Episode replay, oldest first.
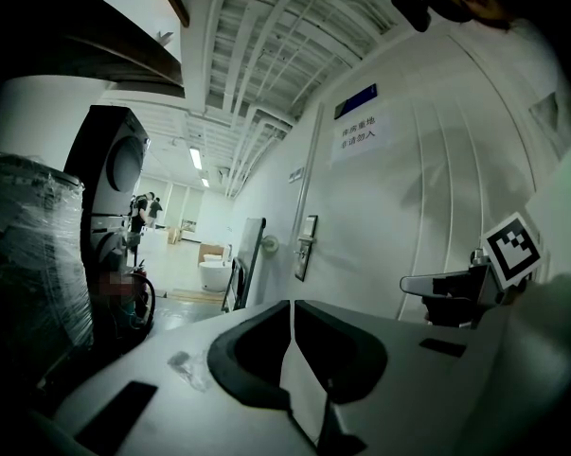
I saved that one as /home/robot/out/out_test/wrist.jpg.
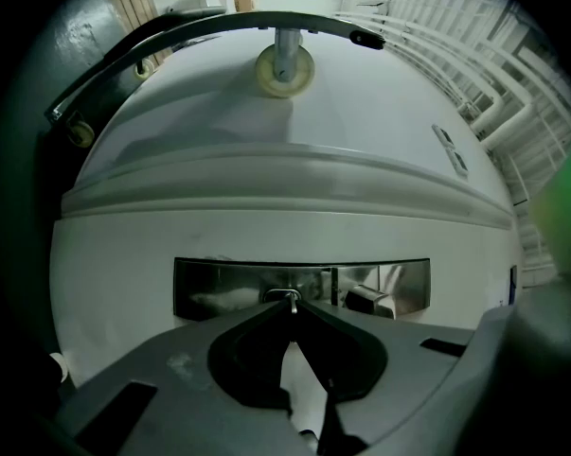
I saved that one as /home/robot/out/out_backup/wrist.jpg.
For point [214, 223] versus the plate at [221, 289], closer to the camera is the plate at [221, 289].
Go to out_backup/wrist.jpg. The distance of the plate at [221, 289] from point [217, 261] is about 2.8 centimeters.
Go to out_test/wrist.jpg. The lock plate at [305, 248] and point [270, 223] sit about 68.6 centimeters from each other.
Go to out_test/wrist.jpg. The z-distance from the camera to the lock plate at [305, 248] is 68.9 centimeters.
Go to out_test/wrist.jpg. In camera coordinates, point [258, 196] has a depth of 202.9 centimeters.
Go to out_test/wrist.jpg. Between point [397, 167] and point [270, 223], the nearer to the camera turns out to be point [397, 167].
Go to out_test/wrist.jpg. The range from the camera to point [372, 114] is 47.2 centimeters.
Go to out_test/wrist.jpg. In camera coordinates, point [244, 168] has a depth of 299.2 centimeters.
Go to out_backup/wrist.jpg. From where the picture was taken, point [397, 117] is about 26.1 centimeters away.
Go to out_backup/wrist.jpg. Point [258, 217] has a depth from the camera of 15.7 centimeters.
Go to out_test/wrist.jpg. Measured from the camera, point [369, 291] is 37.9 centimeters away.
